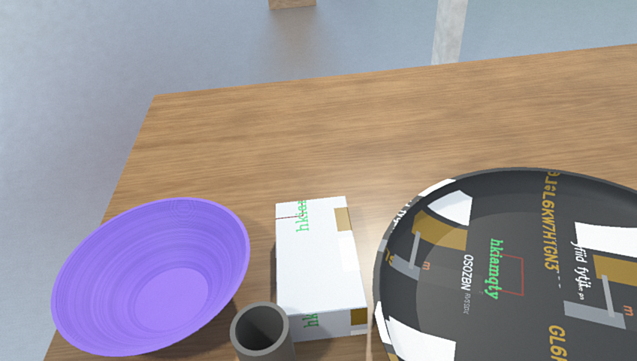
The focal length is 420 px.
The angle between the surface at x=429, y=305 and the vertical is 90 degrees.
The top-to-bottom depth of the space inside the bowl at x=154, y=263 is 1.7 inches.
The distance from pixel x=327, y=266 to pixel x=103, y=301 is 6.6 inches.
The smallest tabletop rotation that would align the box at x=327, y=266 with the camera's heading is 2 degrees.
